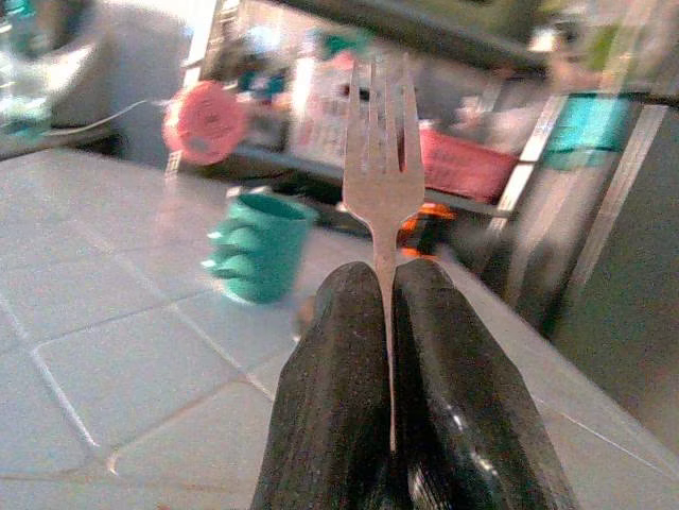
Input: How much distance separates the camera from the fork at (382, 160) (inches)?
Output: I'd say 5.0 inches.
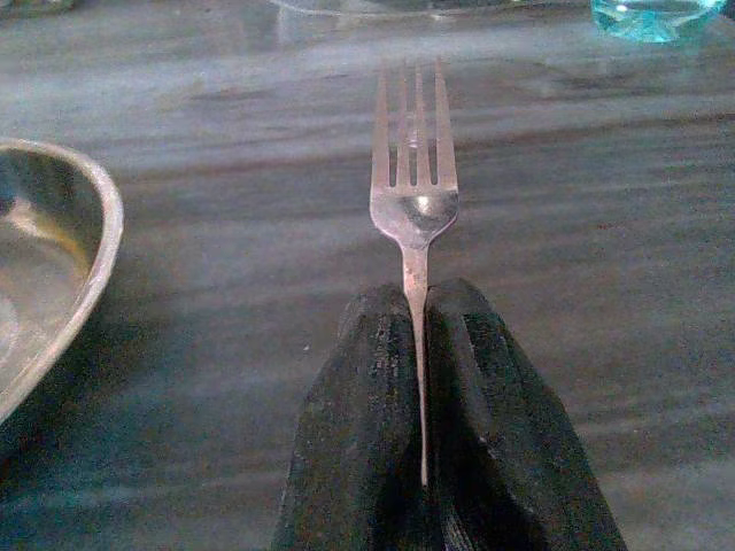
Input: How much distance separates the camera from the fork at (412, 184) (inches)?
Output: I'd say 5.2 inches.
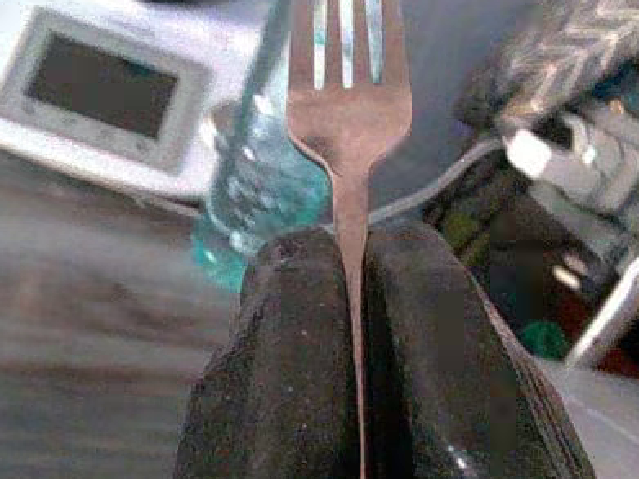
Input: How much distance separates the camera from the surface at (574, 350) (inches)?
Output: I'd say 20.1 inches.
